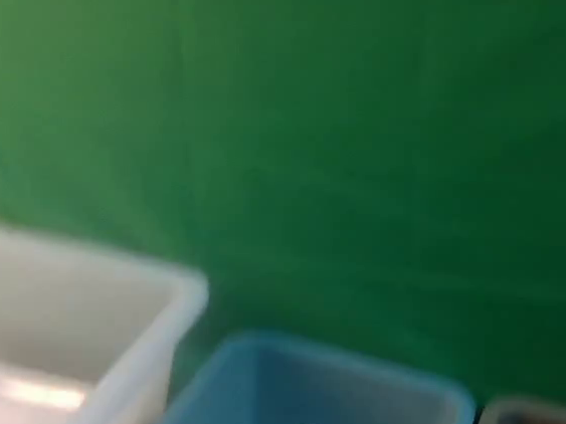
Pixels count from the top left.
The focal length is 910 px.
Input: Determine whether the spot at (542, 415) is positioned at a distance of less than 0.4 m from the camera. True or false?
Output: false
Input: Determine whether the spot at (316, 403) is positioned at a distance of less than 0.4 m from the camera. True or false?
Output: false
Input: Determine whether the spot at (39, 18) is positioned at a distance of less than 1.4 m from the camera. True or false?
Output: true
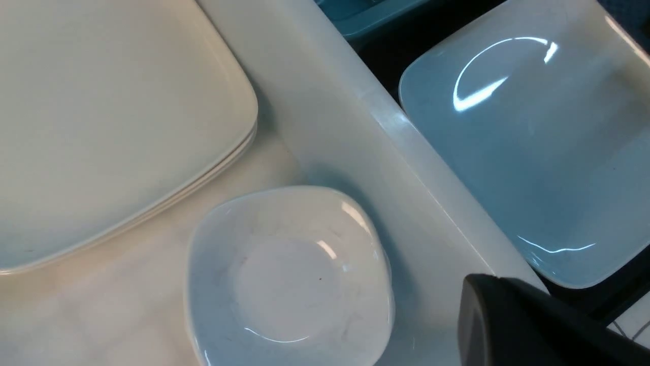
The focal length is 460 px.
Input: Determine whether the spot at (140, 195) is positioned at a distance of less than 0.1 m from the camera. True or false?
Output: false
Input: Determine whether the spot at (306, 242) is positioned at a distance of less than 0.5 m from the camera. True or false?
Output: true
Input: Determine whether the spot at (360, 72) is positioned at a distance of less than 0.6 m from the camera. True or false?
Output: true
